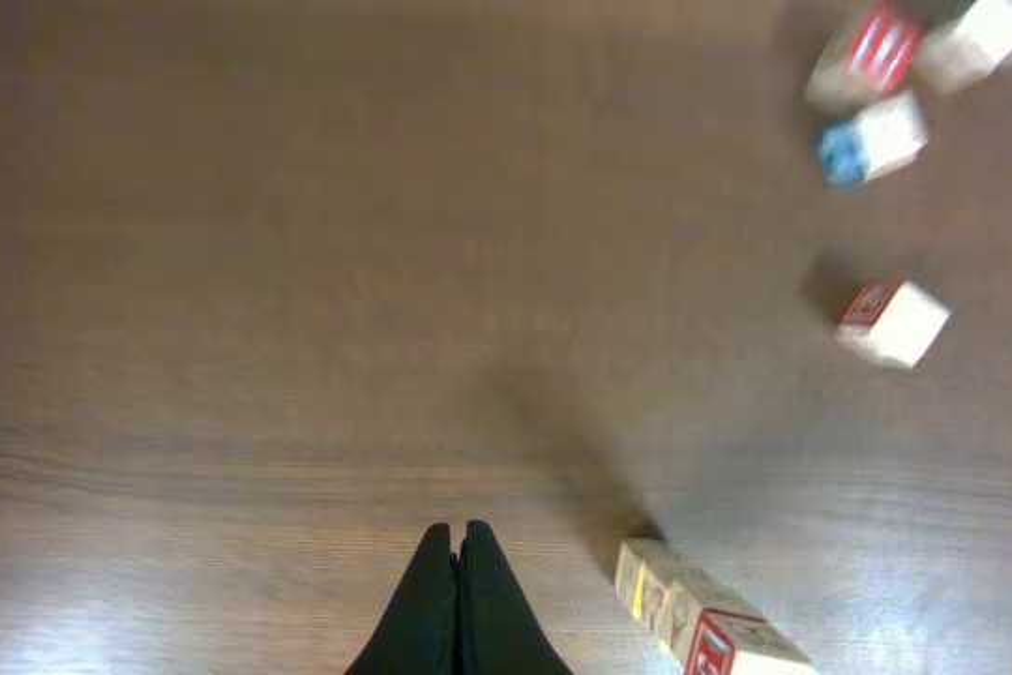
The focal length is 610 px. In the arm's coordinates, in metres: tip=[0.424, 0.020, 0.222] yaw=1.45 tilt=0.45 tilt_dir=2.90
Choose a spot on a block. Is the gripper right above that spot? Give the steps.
Block: at (894, 319)
Where the gripper would land: (440, 397)
Offset right in the picture ≈ 0.232 m
Offset up in the picture ≈ 0.043 m
Picture right, in the arm's axes = (cos(yaw), sin(yaw)) = (cos(1.45), sin(1.45)) = (0.121, 0.993)
Picture up, in the arm's axes = (-sin(yaw), cos(yaw)) = (-0.993, 0.121)
Move = offset right × picture right + offset up × picture up = 0.232 × (0.121, 0.993) + 0.043 × (-0.993, 0.121) = (-0.015, 0.236) m
Target = tip + move = (0.424, 0.020) + (-0.015, 0.236) = (0.409, 0.256) m
Length of the move = √((-0.015)² + 0.236²) = 0.236 m
Lined up (within 0.02 m)? 0.236 ≥ 0.02, so no
